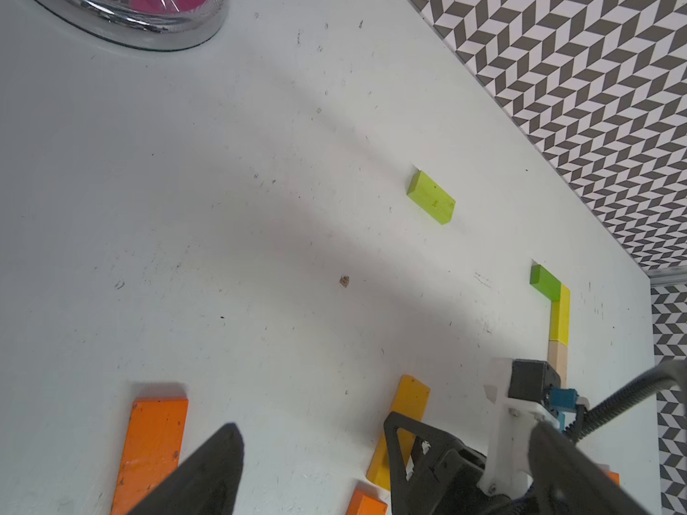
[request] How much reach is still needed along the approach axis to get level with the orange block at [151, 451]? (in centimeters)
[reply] Roughly 5.7 centimeters
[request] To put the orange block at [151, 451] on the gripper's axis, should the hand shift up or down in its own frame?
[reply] Down
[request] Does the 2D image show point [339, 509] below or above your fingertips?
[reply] Below
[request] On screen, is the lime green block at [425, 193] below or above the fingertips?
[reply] Above
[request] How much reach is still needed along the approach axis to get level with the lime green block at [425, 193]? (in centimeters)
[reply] Roughly 29.4 centimeters
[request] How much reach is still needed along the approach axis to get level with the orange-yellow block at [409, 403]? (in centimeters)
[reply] Roughly 15.0 centimeters
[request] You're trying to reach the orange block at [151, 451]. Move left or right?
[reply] Left
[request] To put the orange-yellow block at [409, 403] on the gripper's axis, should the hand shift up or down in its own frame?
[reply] Down
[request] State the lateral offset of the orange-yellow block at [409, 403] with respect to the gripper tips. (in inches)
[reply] 1.5 inches right
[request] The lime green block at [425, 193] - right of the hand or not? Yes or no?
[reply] Yes
